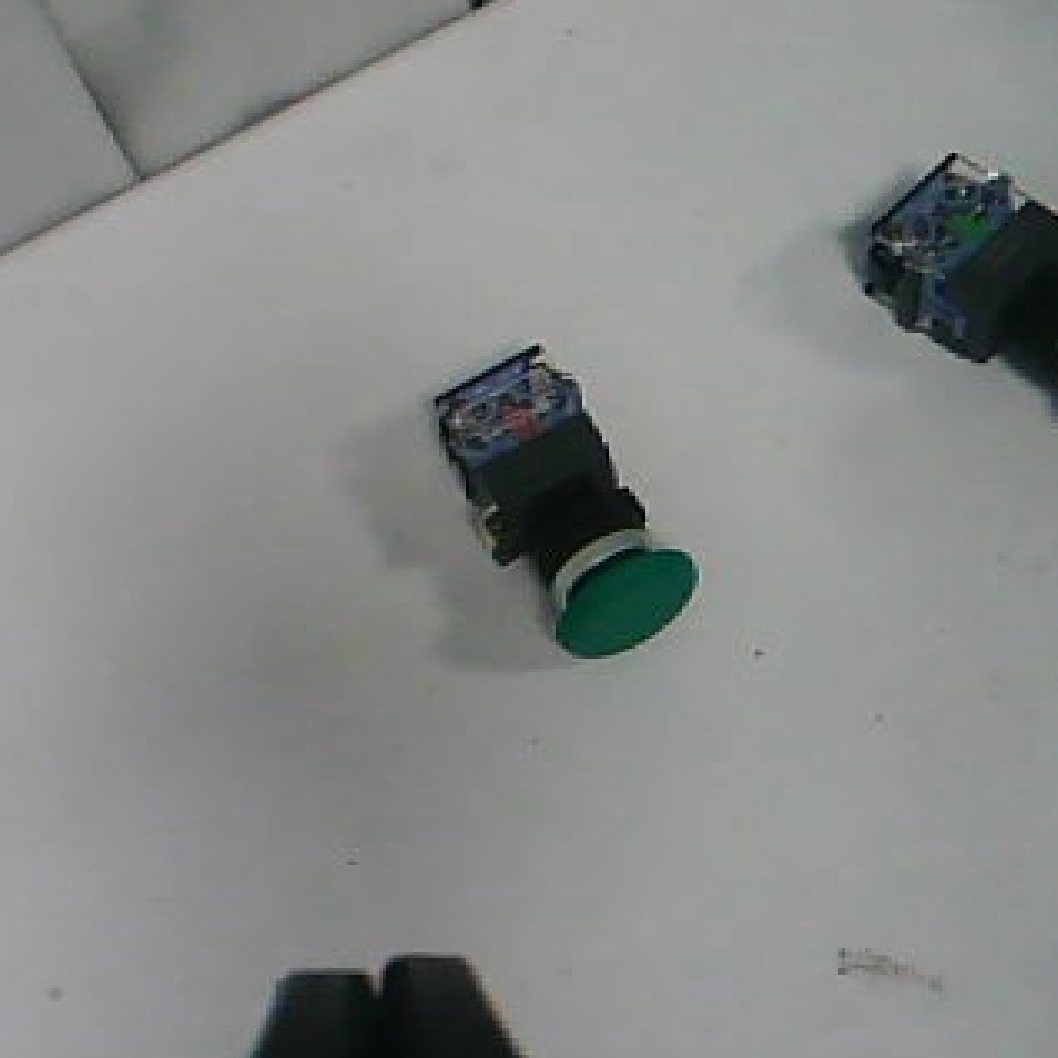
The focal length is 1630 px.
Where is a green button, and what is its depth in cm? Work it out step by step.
Location: (630, 597)
Endpoints: (556, 636), (693, 568)
Apparent size = √((693 - 556)² + (636 - 568)²) = 153 px
True size ≈ 3.8 cm
Depth = focal length × true size / apparent size = 1630 × 3.8 / 153 = 40.5 cm
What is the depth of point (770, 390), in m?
0.447
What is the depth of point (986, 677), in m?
0.407
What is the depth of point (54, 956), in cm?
41.9
